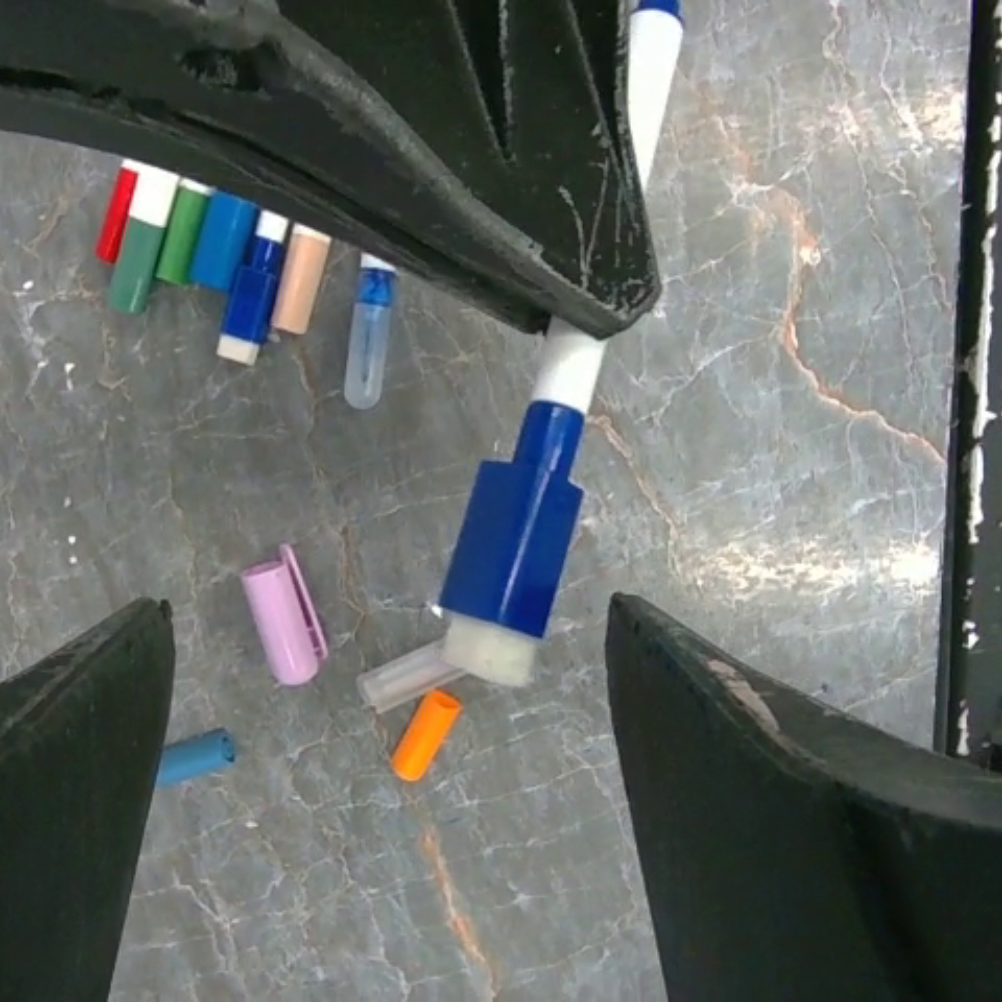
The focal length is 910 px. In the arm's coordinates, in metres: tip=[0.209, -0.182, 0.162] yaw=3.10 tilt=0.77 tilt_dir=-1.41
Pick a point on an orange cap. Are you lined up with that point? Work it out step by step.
Orange cap: pixel (437, 714)
Where the gripper would land, going straight down: (479, 500)
Gap right in the picture ≈ -0.013 m
Gap up in the picture ≈ -0.072 m
Picture right, in the arm's axes = (cos(yaw), sin(yaw)) = (cos(3.10), sin(3.10)) = (-0.999, 0.042)
Picture up, in the arm's axes = (-sin(yaw), cos(yaw)) = (-0.042, -0.999)
Move = gap right × picture right + gap up × picture up = -0.013 × (-0.999, 0.042) + (-0.072) × (-0.042, -0.999) = (0.016, 0.071) m
Goal = tip + move = (0.209, -0.182) + (0.016, 0.071) = (0.225, -0.111) m
Distance to move = √(0.016² + 0.071²) = 0.073 m
Lined up (within 0.02 m)? 0.073 ≥ 0.02, so no
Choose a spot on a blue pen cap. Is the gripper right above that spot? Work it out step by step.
Blue pen cap: pixel (226, 224)
Where the gripper would land, going straight down: (479, 500)
Gap right in the picture ≈ -0.079 m
Gap up in the picture ≈ 0.089 m
Picture right, in the arm's axes = (cos(yaw), sin(yaw)) = (cos(3.10), sin(3.10)) = (-0.999, 0.042)
Picture up, in the arm's axes = (-sin(yaw), cos(yaw)) = (-0.042, -0.999)
Move = gap right × picture right + gap up × picture up = -0.079 × (-0.999, 0.042) + 0.089 × (-0.042, -0.999) = (0.075, -0.092) m
Goal = tip + move = (0.209, -0.182) + (0.075, -0.092) = (0.284, -0.274) m
Distance to move = √(0.075² + (-0.092)²) = 0.119 m
Lined up (within 0.02 m)? 0.119 ≥ 0.02, so no
